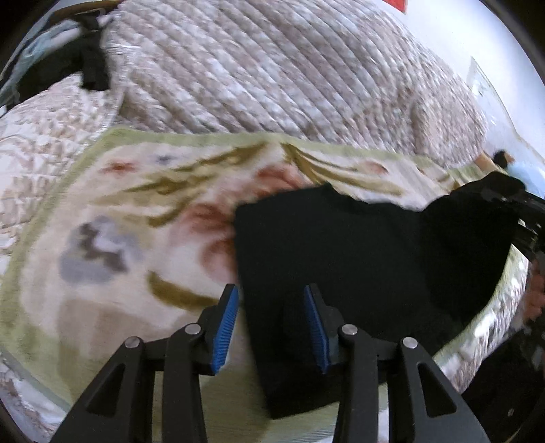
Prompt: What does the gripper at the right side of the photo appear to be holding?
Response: Part of the black cloth

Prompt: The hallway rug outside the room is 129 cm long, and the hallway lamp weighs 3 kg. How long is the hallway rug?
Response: 129 cm

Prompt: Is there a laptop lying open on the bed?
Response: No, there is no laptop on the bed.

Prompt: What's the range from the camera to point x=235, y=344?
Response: 12.3 cm.

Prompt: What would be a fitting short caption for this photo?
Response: Dark garment on a patterned bed

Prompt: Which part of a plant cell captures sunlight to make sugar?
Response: The chloroplast

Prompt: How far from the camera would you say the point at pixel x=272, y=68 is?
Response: 36.4 cm.

